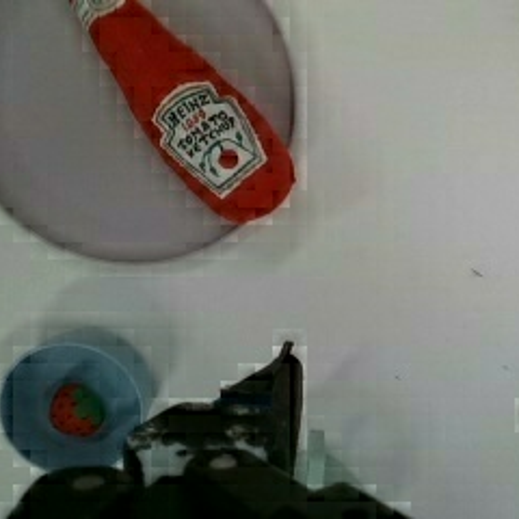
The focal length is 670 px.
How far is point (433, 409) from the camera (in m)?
0.489
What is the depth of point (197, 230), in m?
0.499
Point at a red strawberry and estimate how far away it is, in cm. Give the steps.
Pixel: (78, 414)
Edges: (53, 402), (103, 419)
Apparent size = sqrt((103 - 53)**2 + (419 - 402)**2) = 53 px
Real size ~ 4.0 cm
Depth = focal length * real size / apparent size = 670 * 4.0 / 53 = 50.6 cm
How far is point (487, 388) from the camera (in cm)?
49.0
